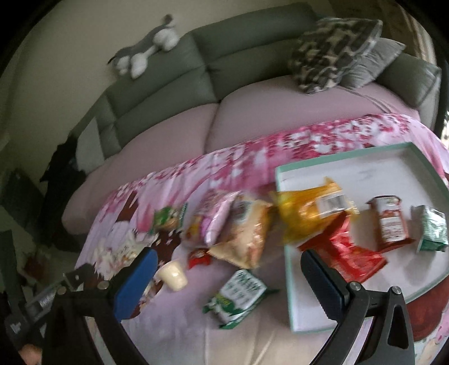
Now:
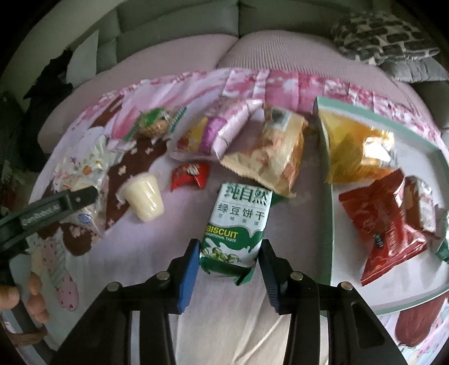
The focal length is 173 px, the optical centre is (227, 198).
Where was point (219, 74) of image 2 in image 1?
[206, 162]
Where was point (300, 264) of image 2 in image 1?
[279, 301]
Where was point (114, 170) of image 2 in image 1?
hidden
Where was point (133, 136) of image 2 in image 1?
[155, 230]
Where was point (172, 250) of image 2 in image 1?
[196, 306]
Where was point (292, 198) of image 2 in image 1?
[267, 259]
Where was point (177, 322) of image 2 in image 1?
[205, 350]
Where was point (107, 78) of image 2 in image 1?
[116, 167]
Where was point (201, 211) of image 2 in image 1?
[210, 279]
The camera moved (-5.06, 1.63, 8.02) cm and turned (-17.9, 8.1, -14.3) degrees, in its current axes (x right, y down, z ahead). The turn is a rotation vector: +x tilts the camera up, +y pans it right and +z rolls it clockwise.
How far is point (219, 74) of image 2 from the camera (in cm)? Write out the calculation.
Same point in image 1: (206, 162)
Lens distortion: too large to triangulate
Depth by eye ≈ 26.9 cm
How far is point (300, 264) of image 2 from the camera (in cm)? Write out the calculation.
Same point in image 1: (279, 301)
Lens distortion: too large to triangulate
Depth by eye ≈ 12.4 cm
